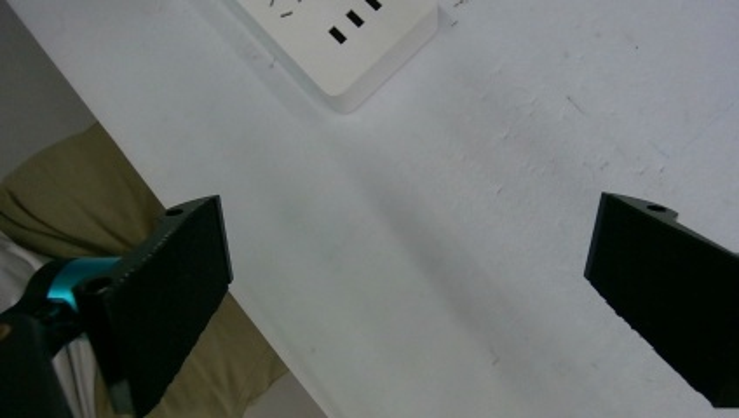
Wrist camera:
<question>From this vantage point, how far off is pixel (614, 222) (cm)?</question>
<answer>8.9 centimetres</answer>
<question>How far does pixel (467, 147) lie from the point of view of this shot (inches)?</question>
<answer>9.2 inches</answer>
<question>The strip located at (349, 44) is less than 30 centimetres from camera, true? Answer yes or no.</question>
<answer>yes</answer>
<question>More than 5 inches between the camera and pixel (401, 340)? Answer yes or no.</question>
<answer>yes</answer>
